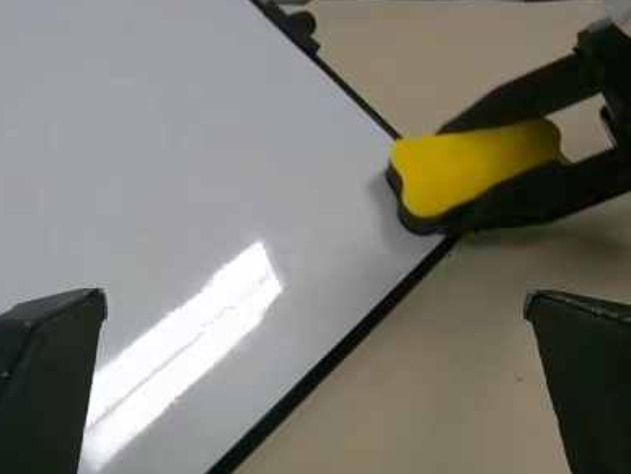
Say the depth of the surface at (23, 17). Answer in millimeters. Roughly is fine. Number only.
239

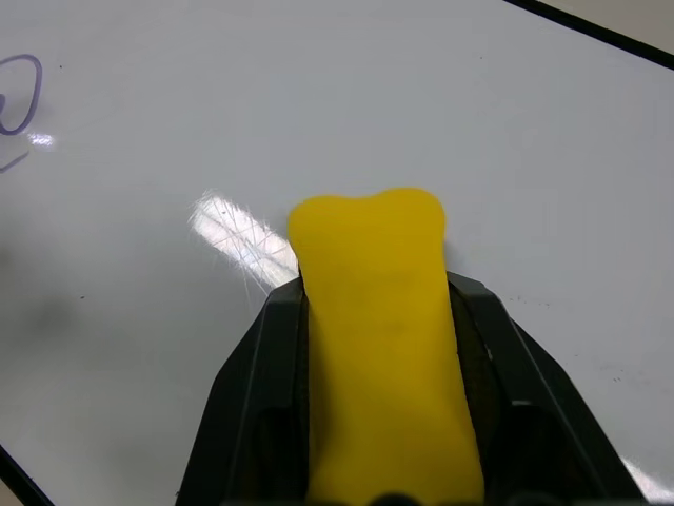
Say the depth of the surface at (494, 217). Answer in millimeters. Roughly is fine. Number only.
120

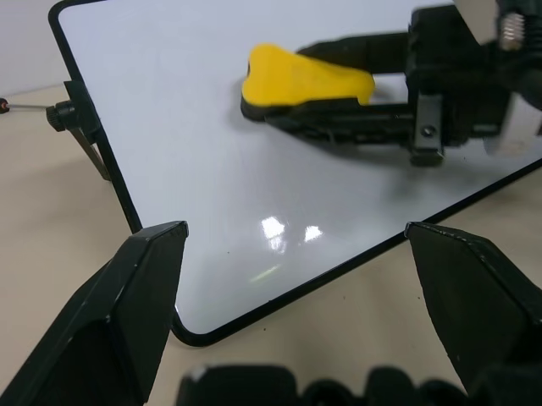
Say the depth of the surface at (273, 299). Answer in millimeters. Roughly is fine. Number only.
152

